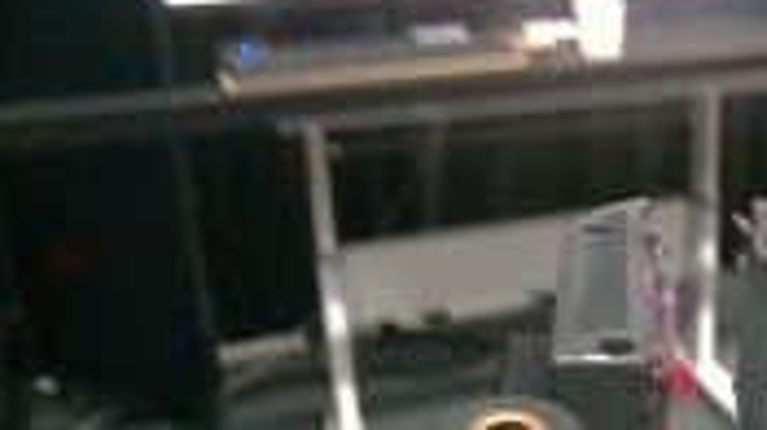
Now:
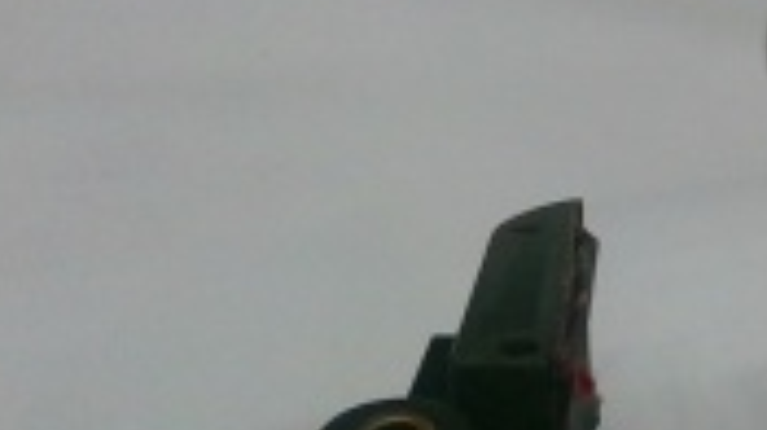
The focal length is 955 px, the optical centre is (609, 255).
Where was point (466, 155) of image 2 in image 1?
out of view
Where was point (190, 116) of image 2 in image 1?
out of view
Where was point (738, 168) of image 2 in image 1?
out of view
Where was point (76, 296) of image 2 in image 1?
out of view
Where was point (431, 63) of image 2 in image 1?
out of view
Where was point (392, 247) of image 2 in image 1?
out of view
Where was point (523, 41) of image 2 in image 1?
out of view
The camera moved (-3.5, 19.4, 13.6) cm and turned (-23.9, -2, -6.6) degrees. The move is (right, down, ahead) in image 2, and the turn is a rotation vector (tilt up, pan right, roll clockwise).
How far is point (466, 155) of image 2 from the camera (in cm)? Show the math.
Match in image 1: out of view, so can't triangulate
Depth by eye ≈ 19.2 cm
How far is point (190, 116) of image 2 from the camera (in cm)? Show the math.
Match in image 1: out of view, so can't triangulate
Depth by eye ≈ 19.5 cm
